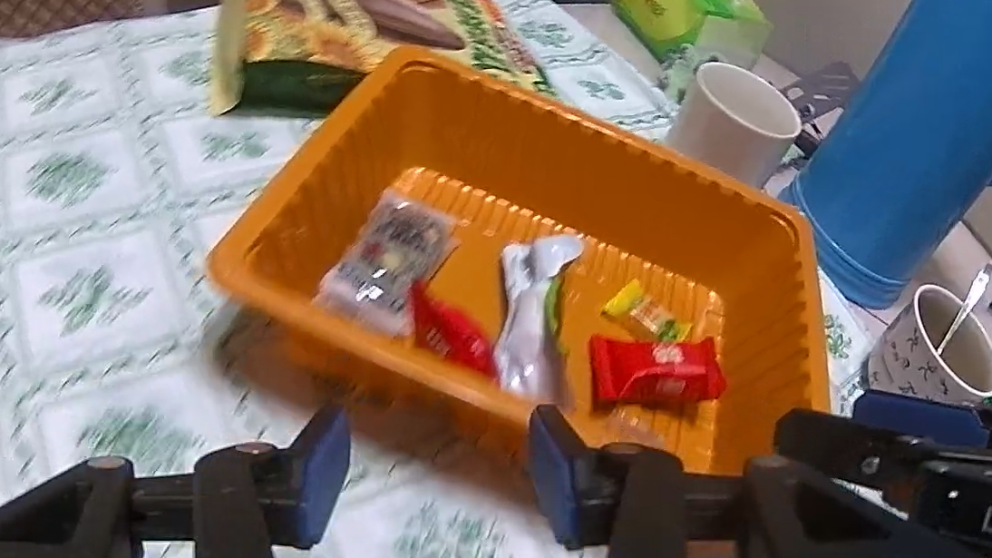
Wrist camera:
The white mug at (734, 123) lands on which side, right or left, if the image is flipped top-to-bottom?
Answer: right
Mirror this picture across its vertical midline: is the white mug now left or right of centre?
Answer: left
